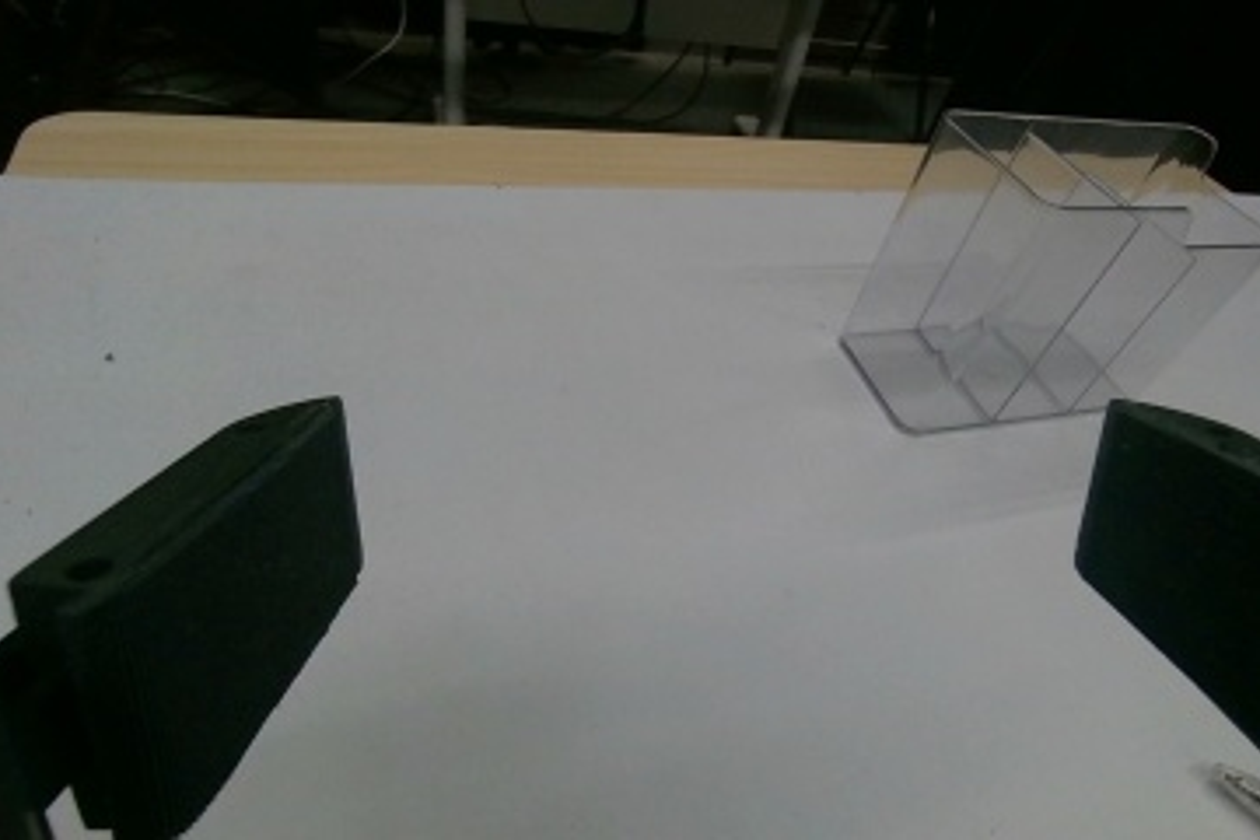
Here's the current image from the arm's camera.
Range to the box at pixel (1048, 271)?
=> about 26.0 centimetres
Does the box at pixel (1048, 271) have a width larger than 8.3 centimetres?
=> yes
